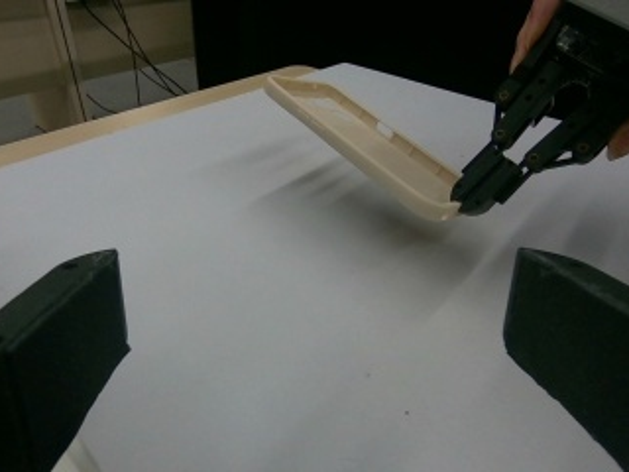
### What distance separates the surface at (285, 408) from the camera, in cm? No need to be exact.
20 cm.

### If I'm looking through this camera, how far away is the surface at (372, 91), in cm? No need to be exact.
58 cm.

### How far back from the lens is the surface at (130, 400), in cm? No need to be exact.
20 cm.

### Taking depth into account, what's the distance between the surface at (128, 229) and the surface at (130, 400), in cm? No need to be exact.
14 cm.

